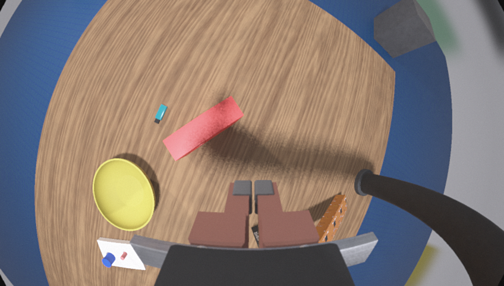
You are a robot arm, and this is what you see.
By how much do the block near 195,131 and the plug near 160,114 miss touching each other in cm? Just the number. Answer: 6
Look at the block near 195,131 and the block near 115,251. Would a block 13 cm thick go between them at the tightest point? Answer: Yes
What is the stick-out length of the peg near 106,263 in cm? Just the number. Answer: 3
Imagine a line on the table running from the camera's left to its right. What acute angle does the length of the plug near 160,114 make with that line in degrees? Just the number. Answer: 65
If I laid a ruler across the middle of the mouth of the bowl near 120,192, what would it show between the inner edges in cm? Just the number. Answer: 16
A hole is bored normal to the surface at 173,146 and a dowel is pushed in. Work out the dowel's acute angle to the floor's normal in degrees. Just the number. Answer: 0
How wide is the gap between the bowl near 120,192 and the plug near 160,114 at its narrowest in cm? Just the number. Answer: 10
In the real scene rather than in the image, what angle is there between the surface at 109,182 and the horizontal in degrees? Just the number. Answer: 34
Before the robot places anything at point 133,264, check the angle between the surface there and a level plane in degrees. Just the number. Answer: 0
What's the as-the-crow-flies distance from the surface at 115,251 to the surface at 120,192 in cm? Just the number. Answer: 18
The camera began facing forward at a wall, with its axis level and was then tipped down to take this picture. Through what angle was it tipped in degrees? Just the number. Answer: 77
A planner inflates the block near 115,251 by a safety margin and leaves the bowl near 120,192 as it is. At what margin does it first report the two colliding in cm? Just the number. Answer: 6
